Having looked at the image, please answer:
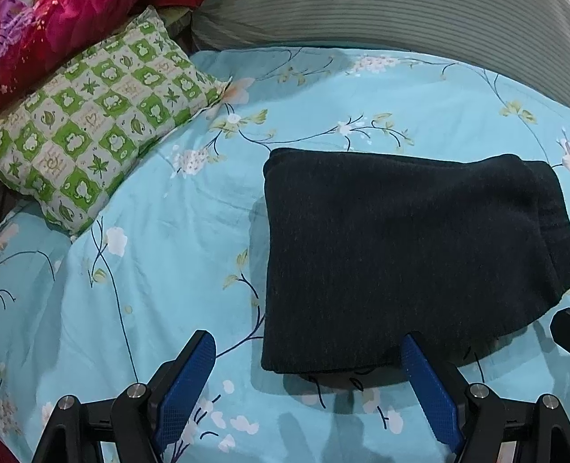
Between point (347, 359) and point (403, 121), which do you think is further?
point (403, 121)

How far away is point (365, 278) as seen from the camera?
15.9 cm

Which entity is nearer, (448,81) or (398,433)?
(398,433)

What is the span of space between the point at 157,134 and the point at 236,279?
25.7 centimetres

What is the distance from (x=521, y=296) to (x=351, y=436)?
0.501 ft

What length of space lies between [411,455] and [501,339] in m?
0.119

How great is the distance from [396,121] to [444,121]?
0.065m

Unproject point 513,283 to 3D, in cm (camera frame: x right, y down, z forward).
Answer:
(15.8, 3.3, 14.1)

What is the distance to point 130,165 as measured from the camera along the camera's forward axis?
0.321m

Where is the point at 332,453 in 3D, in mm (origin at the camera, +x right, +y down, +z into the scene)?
(26, 138, 129)

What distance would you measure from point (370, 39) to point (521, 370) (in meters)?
0.559

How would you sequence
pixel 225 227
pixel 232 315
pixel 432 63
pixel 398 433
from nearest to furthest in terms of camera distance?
pixel 398 433 → pixel 232 315 → pixel 225 227 → pixel 432 63

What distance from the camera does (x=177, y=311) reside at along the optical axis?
209 mm

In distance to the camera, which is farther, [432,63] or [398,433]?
[432,63]

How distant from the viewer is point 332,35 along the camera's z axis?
0.444 metres

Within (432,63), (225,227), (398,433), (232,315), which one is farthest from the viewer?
(432,63)

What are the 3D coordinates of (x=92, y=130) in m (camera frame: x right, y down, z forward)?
(-0.248, -0.133, 0.271)

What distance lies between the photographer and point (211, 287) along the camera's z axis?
22.2cm

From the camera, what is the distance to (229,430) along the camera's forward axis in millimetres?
145

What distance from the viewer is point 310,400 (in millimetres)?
154

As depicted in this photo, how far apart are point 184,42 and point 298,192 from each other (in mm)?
620

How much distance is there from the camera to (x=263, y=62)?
1.452 ft

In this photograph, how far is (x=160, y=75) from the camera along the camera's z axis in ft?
1.106
